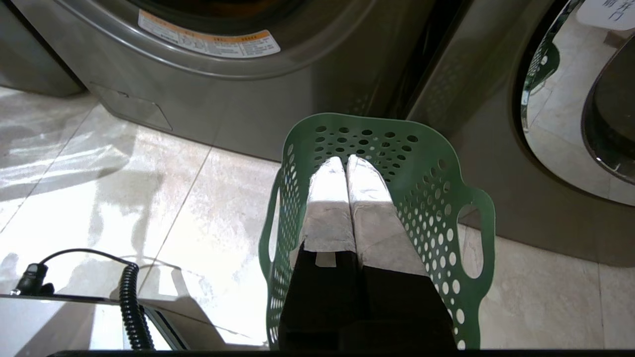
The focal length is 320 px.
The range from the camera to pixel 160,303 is 662 millimetres.
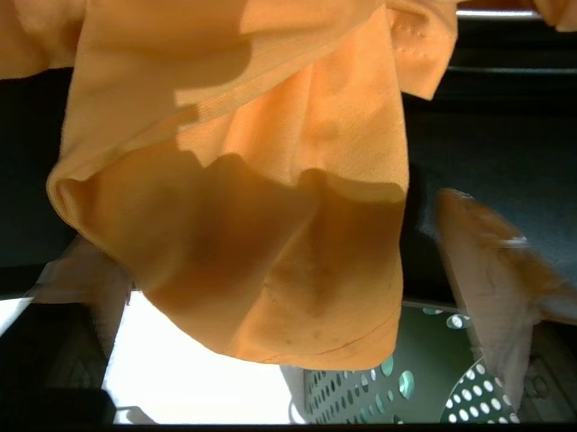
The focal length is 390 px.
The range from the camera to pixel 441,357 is 289 millimetres.
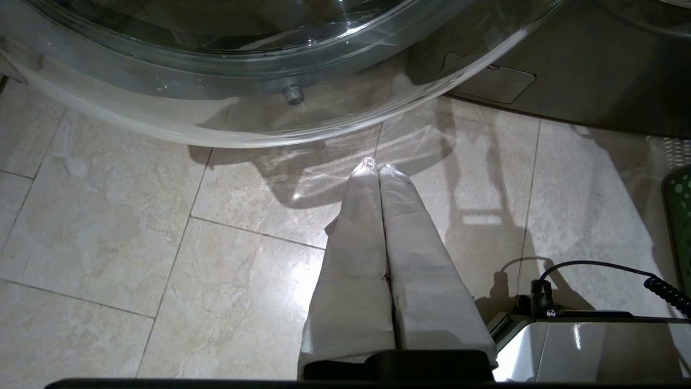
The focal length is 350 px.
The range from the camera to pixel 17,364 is 673 millimetres.
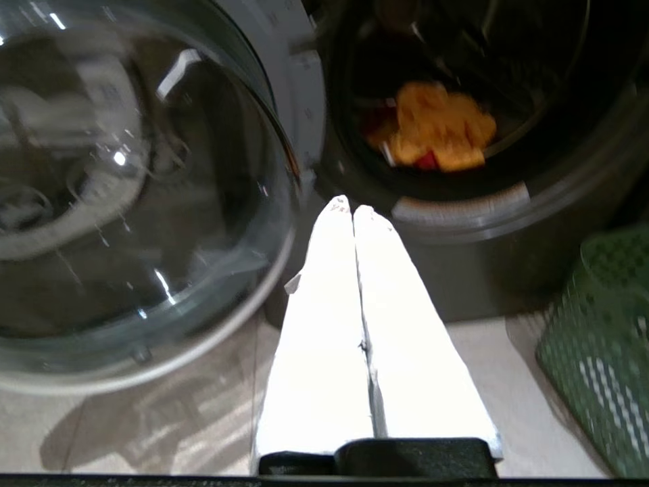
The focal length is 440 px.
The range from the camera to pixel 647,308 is 616 millimetres.
